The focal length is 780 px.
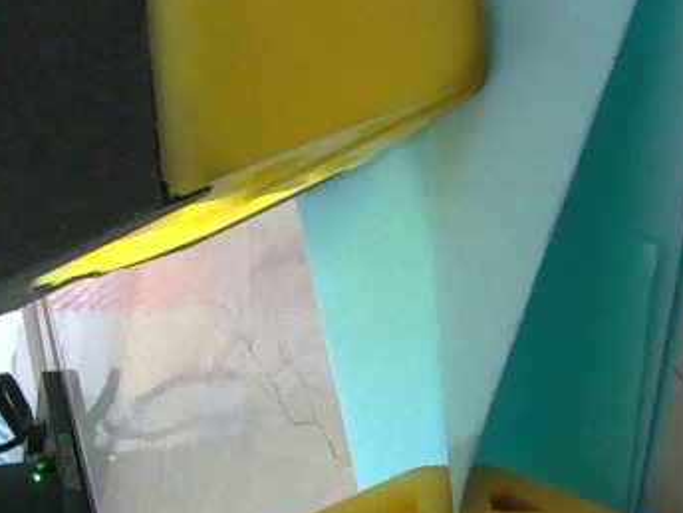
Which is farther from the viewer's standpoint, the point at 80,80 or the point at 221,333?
the point at 221,333

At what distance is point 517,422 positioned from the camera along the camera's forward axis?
98 mm

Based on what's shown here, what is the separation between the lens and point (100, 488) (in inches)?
14.19

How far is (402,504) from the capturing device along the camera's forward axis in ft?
0.272

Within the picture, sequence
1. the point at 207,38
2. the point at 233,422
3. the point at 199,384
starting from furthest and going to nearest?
1. the point at 199,384
2. the point at 233,422
3. the point at 207,38

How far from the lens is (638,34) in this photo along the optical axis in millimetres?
80

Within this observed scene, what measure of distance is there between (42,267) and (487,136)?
0.054m

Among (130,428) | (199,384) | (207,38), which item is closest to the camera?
(207,38)

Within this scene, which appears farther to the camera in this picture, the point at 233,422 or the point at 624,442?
the point at 233,422

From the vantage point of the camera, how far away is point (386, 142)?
0.351ft

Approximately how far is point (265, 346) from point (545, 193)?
10.9cm

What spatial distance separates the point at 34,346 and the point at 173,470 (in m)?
0.377

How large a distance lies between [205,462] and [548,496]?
0.528 ft

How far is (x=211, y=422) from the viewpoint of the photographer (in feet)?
0.735

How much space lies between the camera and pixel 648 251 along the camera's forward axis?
3.17 inches

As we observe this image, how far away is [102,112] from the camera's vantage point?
0.080 meters

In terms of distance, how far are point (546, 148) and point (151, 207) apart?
0.045 metres

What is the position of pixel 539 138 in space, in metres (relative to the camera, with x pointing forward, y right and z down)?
(0.091, 0.024, -0.014)

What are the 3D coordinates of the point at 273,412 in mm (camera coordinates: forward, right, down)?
(183, -15, 35)

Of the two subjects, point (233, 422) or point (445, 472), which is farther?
point (233, 422)

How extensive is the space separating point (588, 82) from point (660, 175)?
1.4 centimetres

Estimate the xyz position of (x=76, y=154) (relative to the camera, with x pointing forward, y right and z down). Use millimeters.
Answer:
(81, -26, -10)

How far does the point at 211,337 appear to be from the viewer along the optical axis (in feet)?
0.745
